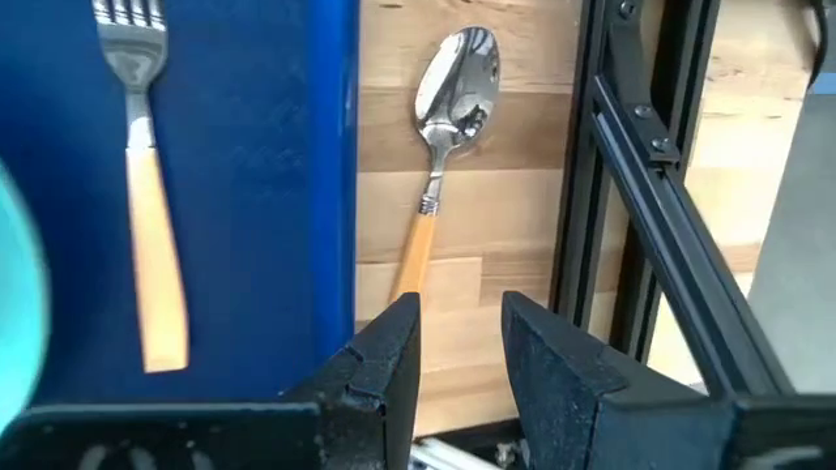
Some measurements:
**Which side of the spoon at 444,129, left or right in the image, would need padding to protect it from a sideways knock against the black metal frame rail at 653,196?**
right

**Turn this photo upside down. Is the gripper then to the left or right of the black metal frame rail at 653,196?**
right

